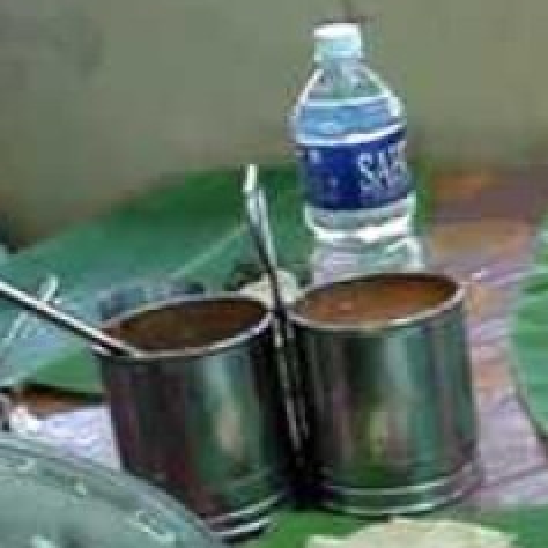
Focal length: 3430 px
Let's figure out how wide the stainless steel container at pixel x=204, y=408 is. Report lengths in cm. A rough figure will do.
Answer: 12 centimeters
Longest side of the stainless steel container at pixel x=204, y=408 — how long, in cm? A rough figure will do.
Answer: 16 centimeters
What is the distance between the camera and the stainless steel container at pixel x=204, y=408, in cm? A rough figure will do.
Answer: 228 centimeters
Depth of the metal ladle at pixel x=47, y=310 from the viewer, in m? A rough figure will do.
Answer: 2.23 meters
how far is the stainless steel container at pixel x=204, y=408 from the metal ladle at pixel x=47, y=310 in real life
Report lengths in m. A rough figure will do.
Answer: 0.13 meters
